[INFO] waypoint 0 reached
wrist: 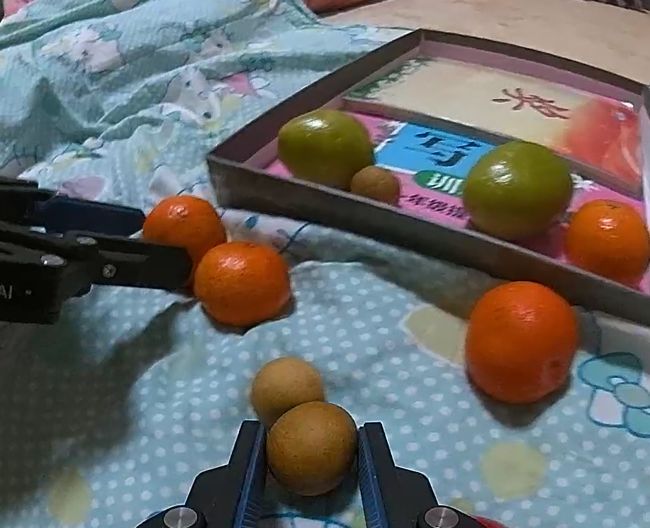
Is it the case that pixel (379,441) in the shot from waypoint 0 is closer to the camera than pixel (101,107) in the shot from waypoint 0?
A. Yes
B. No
A
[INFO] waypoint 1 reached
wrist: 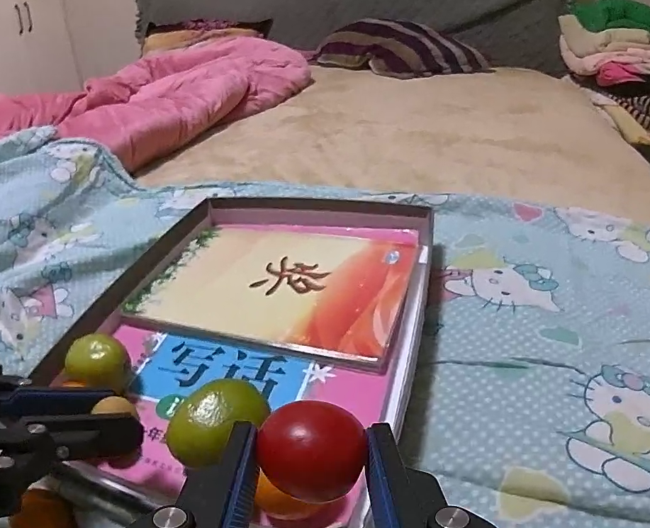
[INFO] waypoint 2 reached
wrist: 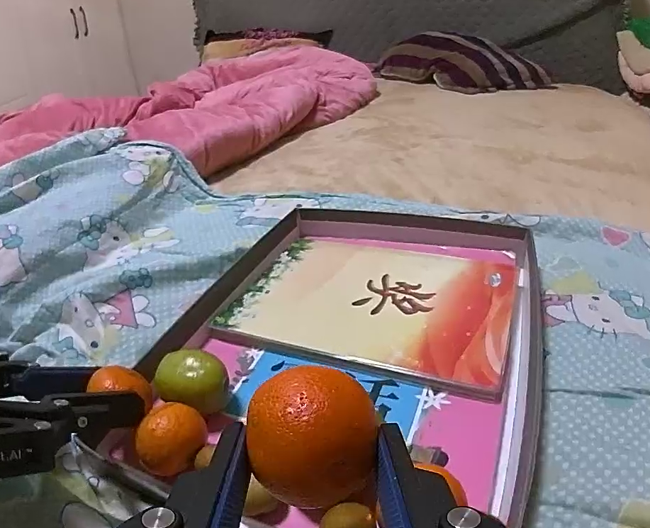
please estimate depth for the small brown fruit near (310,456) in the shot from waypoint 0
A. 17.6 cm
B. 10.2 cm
B
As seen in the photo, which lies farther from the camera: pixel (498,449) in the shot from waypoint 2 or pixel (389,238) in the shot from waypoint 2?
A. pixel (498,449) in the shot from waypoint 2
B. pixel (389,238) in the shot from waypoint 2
B
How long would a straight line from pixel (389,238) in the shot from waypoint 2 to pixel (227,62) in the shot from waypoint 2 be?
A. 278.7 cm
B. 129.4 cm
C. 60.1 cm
B
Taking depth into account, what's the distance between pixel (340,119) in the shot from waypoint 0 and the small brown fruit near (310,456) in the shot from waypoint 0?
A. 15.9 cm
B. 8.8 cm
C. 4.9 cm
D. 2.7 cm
A
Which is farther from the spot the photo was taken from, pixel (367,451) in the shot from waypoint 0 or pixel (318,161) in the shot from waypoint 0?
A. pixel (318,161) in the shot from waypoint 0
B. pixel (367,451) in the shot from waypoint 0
A
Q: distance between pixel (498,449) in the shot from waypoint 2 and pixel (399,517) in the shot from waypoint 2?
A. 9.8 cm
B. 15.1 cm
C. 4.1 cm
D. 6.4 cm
B
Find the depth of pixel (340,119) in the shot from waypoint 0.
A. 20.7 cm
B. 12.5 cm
A
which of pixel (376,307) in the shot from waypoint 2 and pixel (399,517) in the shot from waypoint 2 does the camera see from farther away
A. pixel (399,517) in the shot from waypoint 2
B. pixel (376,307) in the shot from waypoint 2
B
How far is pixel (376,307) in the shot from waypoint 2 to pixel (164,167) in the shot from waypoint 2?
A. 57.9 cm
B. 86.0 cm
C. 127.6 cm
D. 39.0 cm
D
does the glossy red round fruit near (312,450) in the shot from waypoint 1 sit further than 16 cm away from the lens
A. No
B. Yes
A
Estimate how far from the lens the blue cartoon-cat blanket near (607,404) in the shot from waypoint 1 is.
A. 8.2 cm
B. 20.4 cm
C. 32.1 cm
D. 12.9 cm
B
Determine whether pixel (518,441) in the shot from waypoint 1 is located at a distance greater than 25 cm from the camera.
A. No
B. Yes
A
